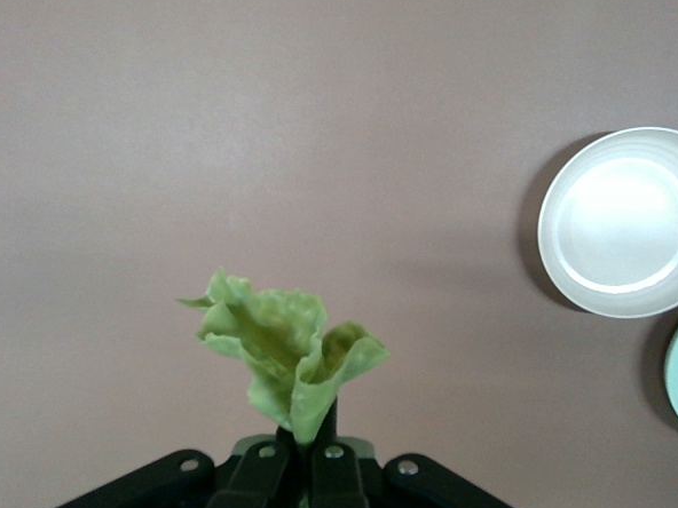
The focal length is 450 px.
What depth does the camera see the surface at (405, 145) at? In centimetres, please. 47.6
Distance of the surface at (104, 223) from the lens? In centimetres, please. 50.7
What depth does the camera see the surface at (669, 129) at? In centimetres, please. 43.6
